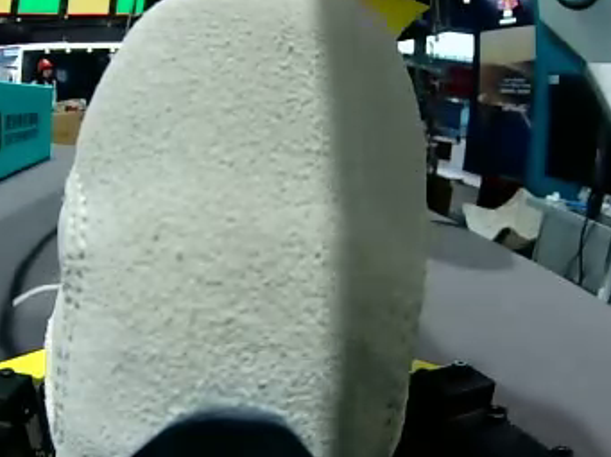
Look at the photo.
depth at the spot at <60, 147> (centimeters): 74
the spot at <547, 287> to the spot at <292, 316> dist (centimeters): 33
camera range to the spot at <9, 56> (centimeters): 352
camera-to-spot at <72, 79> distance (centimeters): 372
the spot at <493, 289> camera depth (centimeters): 28
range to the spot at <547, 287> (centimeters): 29
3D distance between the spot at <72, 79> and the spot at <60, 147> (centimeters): 405
